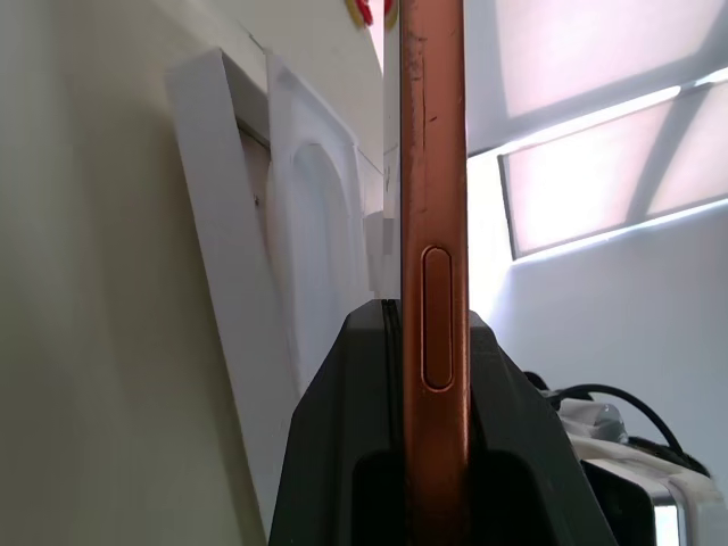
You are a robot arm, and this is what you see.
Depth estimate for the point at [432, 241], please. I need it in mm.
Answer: That's 63 millimetres.
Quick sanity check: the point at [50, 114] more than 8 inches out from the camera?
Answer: no
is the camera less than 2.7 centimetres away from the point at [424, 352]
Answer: no
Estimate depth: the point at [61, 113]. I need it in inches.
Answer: Its depth is about 5.3 inches.
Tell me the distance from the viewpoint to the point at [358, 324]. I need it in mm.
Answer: It's 80 millimetres away.
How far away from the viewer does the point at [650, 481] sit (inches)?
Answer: The camera is 6.3 inches from the point at [650, 481].
